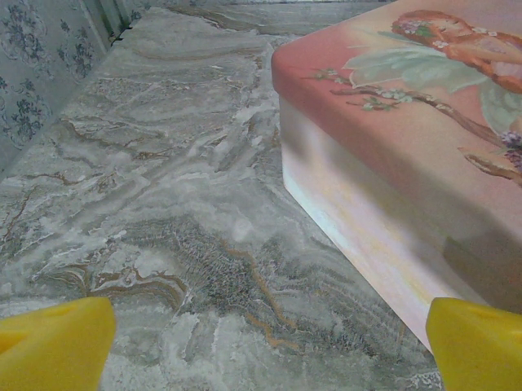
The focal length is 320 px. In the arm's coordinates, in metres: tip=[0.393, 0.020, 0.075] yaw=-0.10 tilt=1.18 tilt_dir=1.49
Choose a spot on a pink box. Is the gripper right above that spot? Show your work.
Pink box: at (401, 95)
Going straight down, the gripper lands at: (269, 366)
Error right in the picture ≈ 0.049 m
Error up in the picture ≈ 0.066 m
Picture right, in the arm's axes = (cos(yaw), sin(yaw)) = (cos(-0.10), sin(-0.10)) = (0.995, -0.100)
Picture up, in the arm's axes = (-sin(yaw), cos(yaw)) = (0.100, 0.995)
Move = error right × picture right + error up × picture up = 0.049 × (0.995, -0.100) + 0.066 × (0.100, 0.995) = (0.055, 0.061) m
Target = tip + move = (0.393, 0.020) + (0.055, 0.061) = (0.448, 0.081) m
Length of the move = √(0.055² + 0.061²) = 0.082 m
Lined up (within 0.02 m)? 0.082 ≥ 0.02, so no
